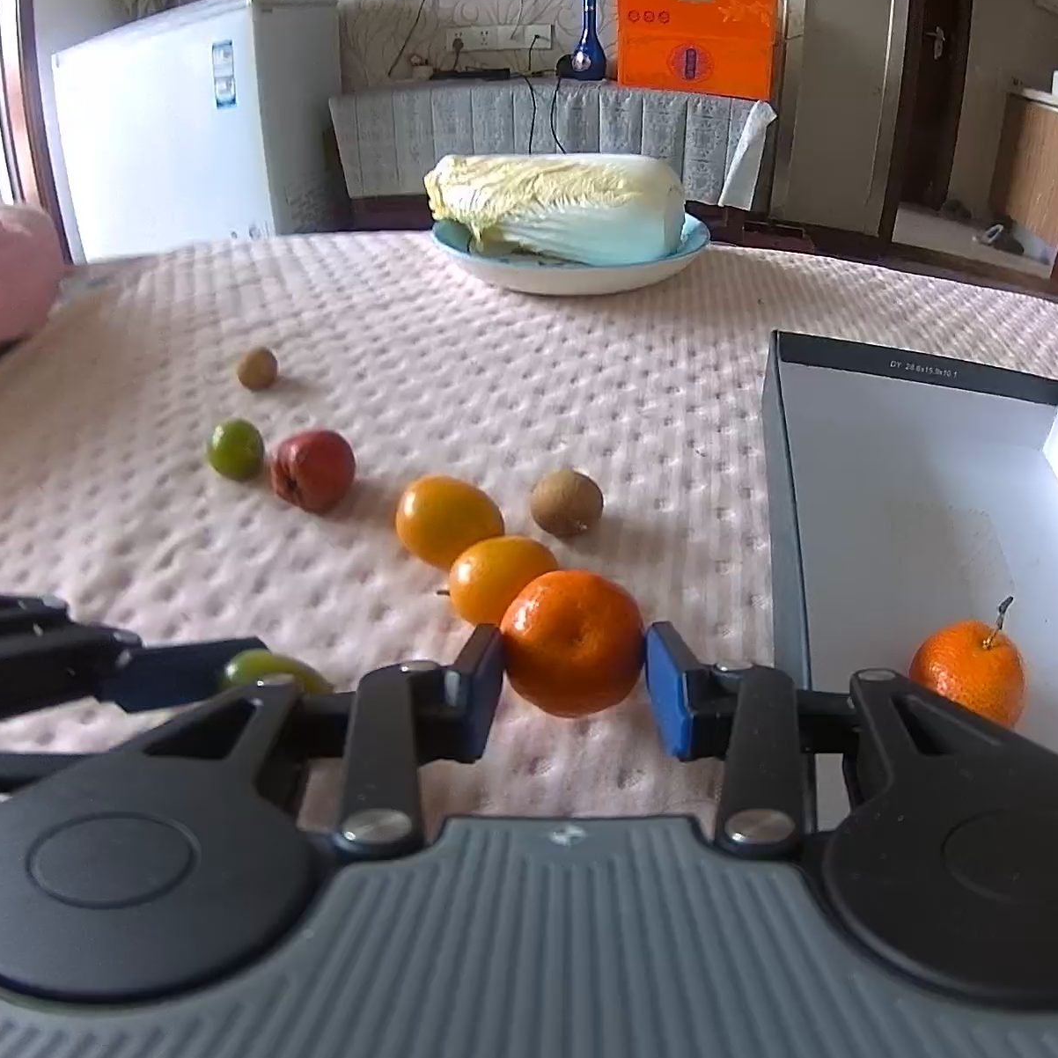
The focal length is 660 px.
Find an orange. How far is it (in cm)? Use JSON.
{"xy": [571, 630], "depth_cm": 13.9}
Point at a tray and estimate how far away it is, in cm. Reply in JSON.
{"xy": [934, 488], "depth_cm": 26.0}
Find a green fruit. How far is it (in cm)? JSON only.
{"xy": [234, 448], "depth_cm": 25.8}
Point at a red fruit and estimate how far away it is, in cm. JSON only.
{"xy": [312, 467], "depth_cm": 23.8}
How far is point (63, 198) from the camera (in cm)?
155.0
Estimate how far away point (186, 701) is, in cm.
15.4
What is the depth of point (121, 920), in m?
0.04
